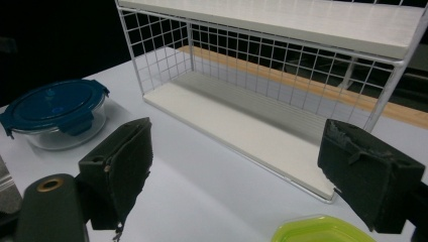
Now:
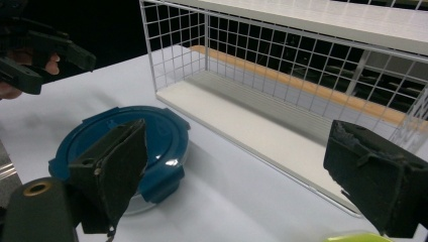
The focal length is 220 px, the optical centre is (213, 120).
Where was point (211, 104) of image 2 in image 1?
[195, 103]
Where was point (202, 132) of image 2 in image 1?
[186, 132]
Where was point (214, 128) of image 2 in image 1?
[197, 127]
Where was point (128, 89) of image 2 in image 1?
[117, 93]
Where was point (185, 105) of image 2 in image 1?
[170, 106]
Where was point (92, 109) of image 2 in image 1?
hidden
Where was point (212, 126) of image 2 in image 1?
[195, 125]
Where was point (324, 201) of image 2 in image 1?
[298, 190]
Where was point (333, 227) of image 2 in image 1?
[304, 213]
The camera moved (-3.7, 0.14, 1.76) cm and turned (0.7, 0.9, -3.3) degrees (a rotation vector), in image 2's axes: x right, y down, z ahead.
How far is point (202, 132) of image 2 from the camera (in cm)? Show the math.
Match in image 1: (186, 132)
Lens distortion: small
Corrected for the turn = (186, 132) rotated by (-0.7, -0.9, 3.3) degrees = (182, 133)
Parallax in x = 182 - 202 = -20 px
Pixels from centre = 182 - 213 = -31 px
Depth = (focal length · move right - pixels from centre · move ahead) / parallax = (220 · (-3.7) - (-31) · 1.76) / (-20) = (-814 - (-54.56)) / (-20) = -759.44 / (-20) = 38.0 cm
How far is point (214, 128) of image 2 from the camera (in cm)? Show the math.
Match in image 1: (197, 127)
Lens distortion: small
Corrected for the turn = (197, 127) rotated by (-0.7, -0.9, 3.3) degrees = (193, 129)
Parallax in x = 193 - 214 = -21 px
Pixels from centre = 193 - 213 = -20 px
Depth = (focal length · move right - pixels from centre · move ahead) / parallax = (220 · (-3.7) - (-20) · 1.76) / (-21) = (-814 - (-35.2)) / (-21) = -778.8 / (-21) = 37.1 cm
